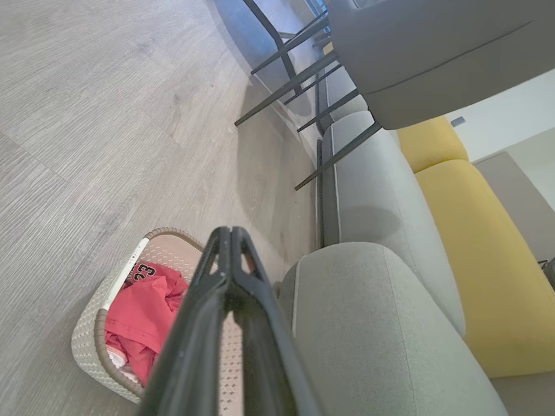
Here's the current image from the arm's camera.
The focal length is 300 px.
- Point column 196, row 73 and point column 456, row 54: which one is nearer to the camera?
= point column 456, row 54
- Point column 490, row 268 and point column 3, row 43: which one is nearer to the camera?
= point column 3, row 43
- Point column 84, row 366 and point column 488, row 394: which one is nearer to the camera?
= point column 84, row 366
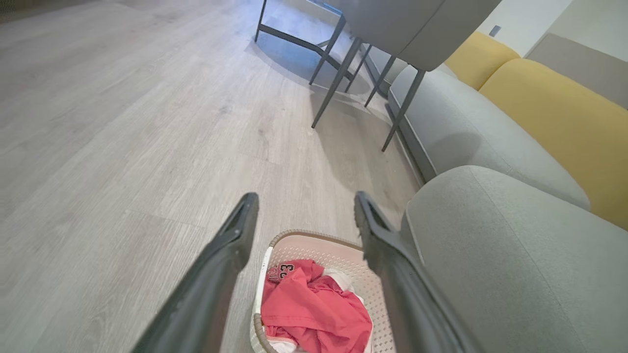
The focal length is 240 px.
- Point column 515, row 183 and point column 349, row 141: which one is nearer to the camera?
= point column 515, row 183
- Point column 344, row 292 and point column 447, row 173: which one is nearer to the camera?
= point column 344, row 292
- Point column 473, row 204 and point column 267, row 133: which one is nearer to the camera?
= point column 473, row 204
